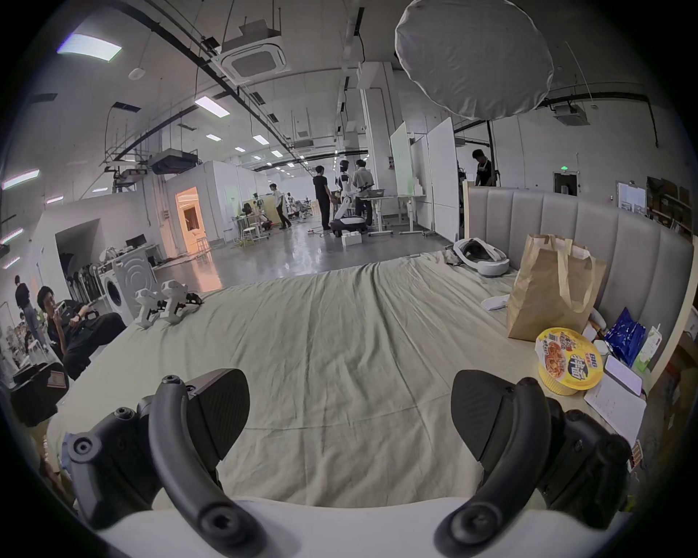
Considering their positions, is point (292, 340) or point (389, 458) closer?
point (389, 458)

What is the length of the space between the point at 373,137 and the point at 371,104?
3.641 ft

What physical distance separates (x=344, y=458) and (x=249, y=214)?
6.506 metres

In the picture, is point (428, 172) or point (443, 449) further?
point (428, 172)

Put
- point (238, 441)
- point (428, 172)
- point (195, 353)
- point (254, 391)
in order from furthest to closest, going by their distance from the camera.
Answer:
point (428, 172)
point (195, 353)
point (254, 391)
point (238, 441)

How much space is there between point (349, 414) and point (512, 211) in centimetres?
93.1

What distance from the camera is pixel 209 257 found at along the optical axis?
186.62 inches

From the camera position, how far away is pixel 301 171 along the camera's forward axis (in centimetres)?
647.6

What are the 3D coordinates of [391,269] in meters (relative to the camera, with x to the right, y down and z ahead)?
(0.193, -0.045, 0.925)

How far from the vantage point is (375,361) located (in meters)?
0.437

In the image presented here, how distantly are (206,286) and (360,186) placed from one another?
11.036ft

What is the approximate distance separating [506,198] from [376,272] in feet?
2.246

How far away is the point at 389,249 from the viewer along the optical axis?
303.3 cm

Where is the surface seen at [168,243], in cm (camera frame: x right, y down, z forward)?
(-623.0, -125.8, 530.7)

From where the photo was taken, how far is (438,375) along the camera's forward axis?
0.370m

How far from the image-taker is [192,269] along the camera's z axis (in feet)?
13.206

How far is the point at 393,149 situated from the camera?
12.846 ft

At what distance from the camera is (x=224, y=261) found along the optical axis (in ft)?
13.425

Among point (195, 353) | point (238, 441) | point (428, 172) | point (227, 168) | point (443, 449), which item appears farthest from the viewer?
point (227, 168)

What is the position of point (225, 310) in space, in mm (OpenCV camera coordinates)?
(-509, 127, 754)

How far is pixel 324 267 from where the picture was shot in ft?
9.032

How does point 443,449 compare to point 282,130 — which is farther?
point 282,130

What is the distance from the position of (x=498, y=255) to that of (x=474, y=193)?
406 millimetres
